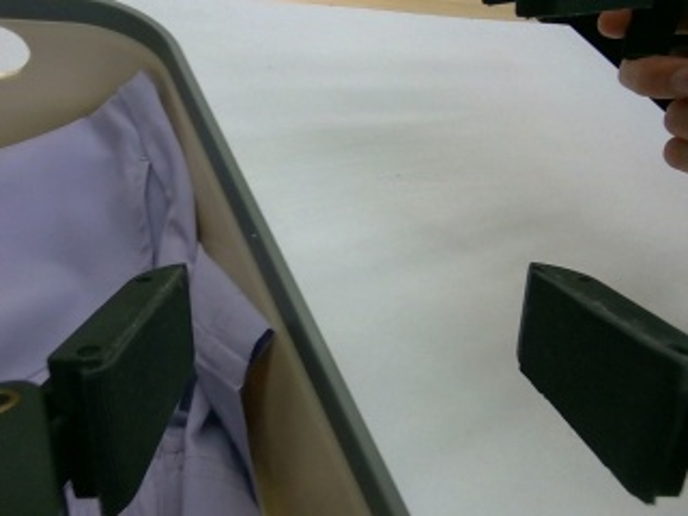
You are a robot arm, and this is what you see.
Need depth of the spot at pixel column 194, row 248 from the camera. Approximately 17.7 cm.
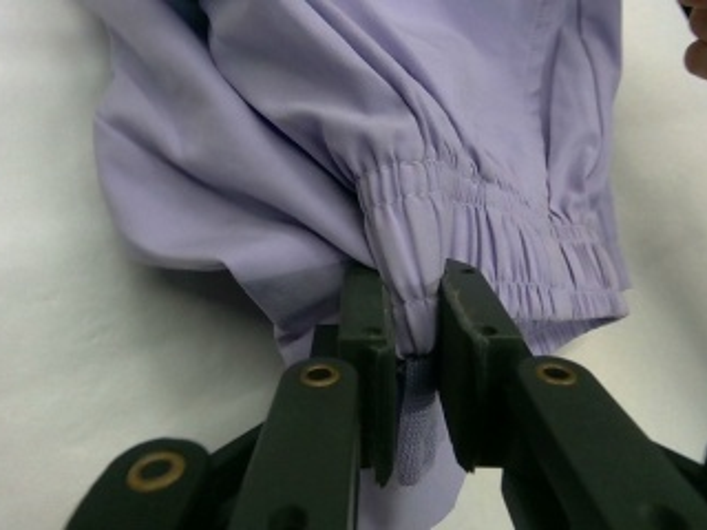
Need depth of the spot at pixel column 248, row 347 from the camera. Approximately 14.8 cm.
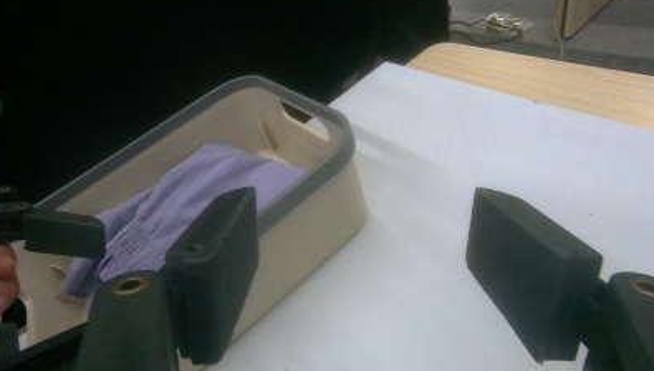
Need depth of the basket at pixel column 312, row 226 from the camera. Approximately 25.4 cm.
